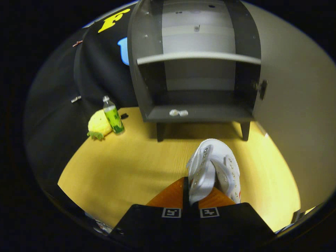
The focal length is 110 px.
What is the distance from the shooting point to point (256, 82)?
0.221m

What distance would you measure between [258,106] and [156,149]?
0.350 m

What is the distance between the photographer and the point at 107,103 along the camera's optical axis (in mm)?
441

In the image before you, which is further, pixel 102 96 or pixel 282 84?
pixel 102 96

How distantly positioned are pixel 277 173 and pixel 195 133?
334 millimetres

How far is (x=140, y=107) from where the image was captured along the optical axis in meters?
0.325

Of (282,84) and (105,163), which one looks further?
(105,163)

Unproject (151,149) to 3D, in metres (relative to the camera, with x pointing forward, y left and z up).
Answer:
(0.388, 0.061, -0.094)

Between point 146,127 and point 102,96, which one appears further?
point 102,96

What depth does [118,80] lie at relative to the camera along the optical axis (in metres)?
0.645

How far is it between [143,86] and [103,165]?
0.347m

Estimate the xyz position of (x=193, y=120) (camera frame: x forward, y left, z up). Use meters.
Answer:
(0.313, -0.071, 0.017)

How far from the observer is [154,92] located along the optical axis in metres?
0.403

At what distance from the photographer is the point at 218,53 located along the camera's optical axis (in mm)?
202

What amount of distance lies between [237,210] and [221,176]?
5.6 centimetres

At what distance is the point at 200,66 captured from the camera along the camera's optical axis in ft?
1.446

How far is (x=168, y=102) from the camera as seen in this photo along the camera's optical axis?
42.9 cm
